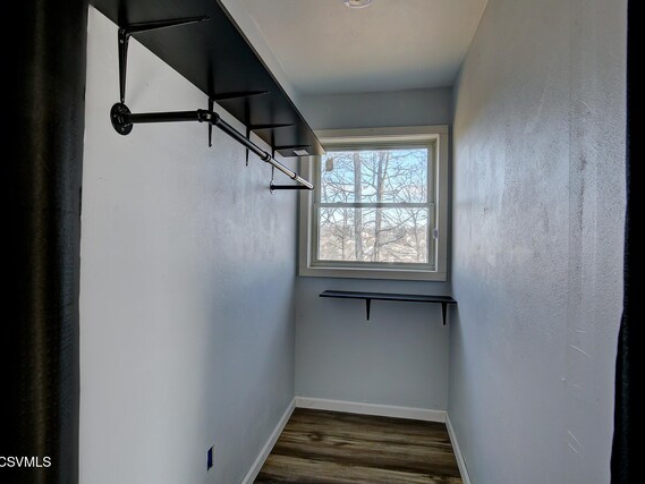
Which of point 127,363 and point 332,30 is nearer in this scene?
point 127,363

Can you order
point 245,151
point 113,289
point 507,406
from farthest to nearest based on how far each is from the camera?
1. point 245,151
2. point 507,406
3. point 113,289

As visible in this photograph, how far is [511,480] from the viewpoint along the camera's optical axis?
1.32 m

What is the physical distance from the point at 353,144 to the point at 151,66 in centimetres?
208

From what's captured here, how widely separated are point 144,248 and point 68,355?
1.58 ft

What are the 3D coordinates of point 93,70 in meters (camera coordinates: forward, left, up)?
(0.89, 0.59, 0.44)

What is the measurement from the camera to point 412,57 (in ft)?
7.66

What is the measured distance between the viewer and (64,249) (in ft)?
2.14

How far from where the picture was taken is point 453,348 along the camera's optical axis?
2.64 meters

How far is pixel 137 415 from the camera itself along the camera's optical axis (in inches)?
42.8

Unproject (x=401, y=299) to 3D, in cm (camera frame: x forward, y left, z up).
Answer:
(264, -59, -43)

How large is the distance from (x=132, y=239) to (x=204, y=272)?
0.48 meters

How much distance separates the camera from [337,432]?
262 centimetres

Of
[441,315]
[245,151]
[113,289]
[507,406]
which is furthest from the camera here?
[441,315]

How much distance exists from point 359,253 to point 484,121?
152cm

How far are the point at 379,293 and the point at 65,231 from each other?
249cm

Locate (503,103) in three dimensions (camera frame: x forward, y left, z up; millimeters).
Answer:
(1456, -743, 568)

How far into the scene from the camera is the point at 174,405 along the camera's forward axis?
1.29 meters

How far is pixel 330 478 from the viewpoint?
210 centimetres

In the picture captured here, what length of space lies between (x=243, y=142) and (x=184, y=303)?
66cm

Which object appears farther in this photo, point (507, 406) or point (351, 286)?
point (351, 286)

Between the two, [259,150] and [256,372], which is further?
[256,372]

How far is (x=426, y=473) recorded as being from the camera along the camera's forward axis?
7.17 ft
